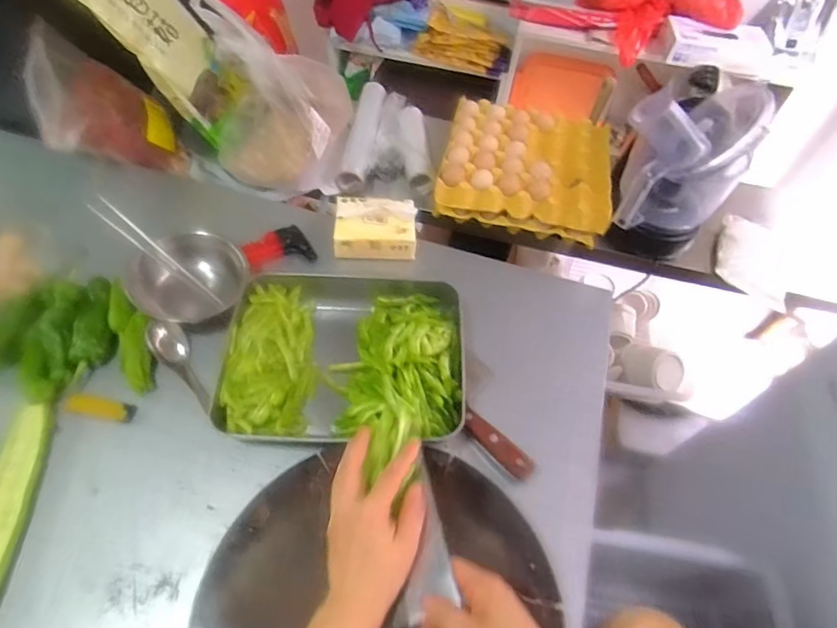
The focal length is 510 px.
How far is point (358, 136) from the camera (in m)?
0.967
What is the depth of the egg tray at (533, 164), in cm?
91.3
